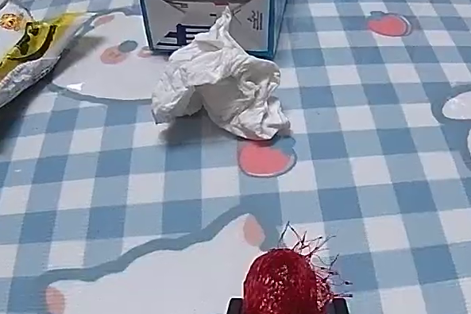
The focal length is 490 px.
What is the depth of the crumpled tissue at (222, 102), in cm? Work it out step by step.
Actual size ~ 4.7 cm
Endpoints: (184, 45), (247, 139)
Size in the image = sqrt((247 - 184)**2 + (139 - 45)**2) = 113 px
Distance from the camera = focal length * actual size / size in the image = 490 * 4.7 / 113 = 20.4 cm
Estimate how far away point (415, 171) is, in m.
0.20
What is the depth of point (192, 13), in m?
0.22
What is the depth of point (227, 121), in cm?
20.1
